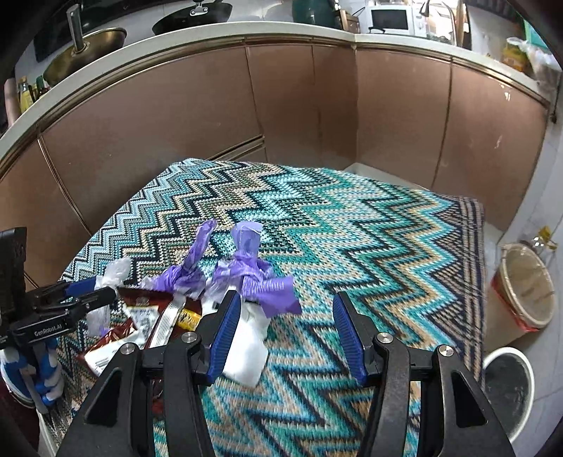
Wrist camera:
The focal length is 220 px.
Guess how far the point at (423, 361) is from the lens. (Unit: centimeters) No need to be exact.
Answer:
6
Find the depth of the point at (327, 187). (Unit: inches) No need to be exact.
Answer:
11
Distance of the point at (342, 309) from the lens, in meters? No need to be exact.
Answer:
0.10
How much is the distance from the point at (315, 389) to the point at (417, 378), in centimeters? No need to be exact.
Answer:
9
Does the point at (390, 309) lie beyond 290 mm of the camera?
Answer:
no
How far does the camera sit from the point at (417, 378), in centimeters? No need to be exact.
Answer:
6
